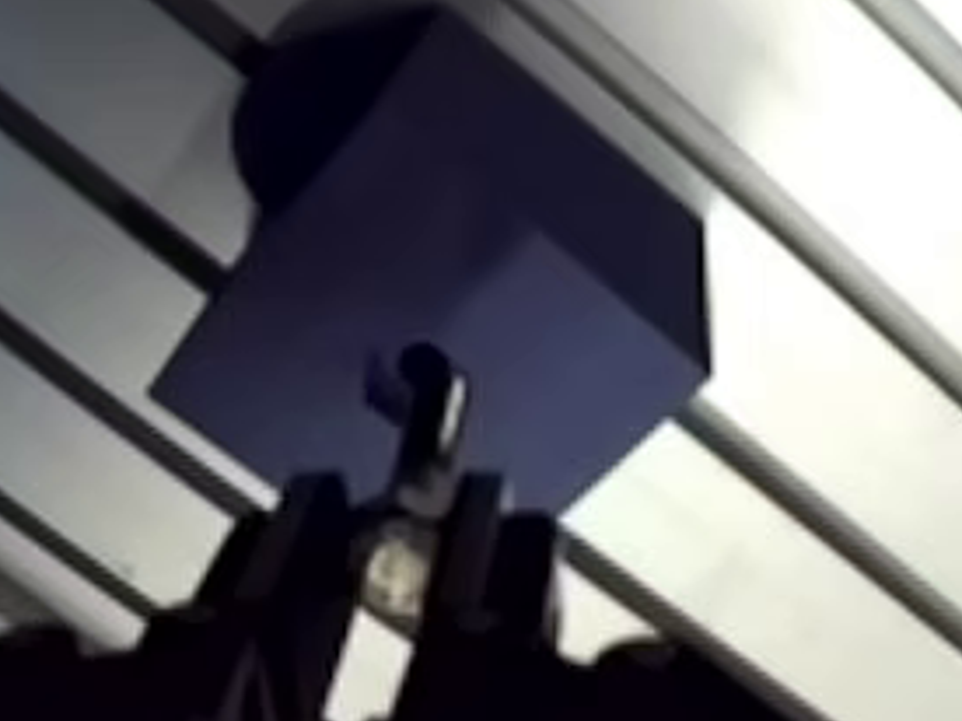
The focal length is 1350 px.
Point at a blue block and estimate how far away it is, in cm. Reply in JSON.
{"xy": [470, 236], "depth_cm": 22.1}
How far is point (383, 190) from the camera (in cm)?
21.7
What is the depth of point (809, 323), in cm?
30.6
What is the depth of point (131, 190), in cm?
29.2
